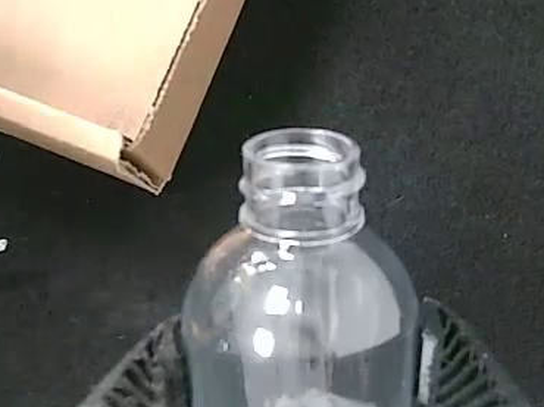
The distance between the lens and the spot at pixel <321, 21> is 21.0 cm.
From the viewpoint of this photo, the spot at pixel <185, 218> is 20.5 cm away.
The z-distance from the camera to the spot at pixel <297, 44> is 21.0 cm.
